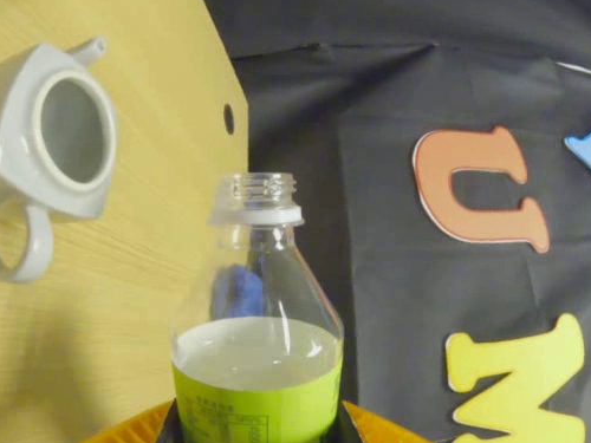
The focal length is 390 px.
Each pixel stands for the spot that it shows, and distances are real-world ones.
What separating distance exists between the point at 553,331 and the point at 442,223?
0.35m

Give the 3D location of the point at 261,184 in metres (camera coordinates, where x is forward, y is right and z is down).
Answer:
(0.124, -0.011, -0.014)

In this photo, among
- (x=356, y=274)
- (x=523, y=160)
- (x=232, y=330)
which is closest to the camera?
(x=232, y=330)

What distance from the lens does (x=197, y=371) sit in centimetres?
10.4

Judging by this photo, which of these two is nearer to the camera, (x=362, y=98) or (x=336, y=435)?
(x=336, y=435)

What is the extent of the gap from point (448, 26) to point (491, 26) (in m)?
0.15

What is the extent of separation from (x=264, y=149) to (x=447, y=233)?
0.43m

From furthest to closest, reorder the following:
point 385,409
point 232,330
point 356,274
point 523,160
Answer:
1. point 523,160
2. point 356,274
3. point 385,409
4. point 232,330

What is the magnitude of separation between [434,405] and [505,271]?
1.061ft

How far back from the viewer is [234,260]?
4.67 inches

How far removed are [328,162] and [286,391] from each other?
2.328 ft

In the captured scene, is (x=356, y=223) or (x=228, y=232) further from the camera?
(x=356, y=223)

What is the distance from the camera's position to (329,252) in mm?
693

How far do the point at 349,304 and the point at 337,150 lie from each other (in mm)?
366

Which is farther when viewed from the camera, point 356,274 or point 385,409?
point 356,274

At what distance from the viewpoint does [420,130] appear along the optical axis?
81.3cm

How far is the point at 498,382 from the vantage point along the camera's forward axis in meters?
0.56

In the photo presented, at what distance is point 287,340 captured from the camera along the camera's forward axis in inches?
4.27

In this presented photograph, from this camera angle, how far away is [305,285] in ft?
0.40

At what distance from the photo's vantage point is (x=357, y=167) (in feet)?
2.53

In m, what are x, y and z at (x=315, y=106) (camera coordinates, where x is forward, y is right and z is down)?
(0.860, 0.049, -0.308)

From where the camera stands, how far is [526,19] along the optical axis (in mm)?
823

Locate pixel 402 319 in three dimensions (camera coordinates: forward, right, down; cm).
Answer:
(62.8, 19.1, 19.3)
